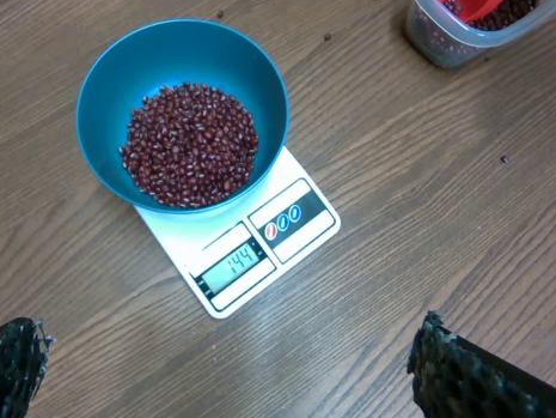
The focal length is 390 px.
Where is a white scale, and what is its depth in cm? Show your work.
Pixel: (233, 246)
Endpoints: (176, 266), (305, 172)
Size in pixels = √((305 - 176)² + (266 - 172)²) = 160 px
True size ≈ 15.0 cm
Depth = focal length × true size / size in pixels = 390 × 15.0 / 160 = 36.6 cm
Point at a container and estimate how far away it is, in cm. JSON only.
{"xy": [448, 41], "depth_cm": 38.1}
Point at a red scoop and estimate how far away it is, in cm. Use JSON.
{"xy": [472, 5], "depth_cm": 38.4}
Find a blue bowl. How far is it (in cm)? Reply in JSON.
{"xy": [177, 52], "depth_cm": 34.9}
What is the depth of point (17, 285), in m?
0.37
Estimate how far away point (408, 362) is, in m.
0.35
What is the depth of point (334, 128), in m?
0.41
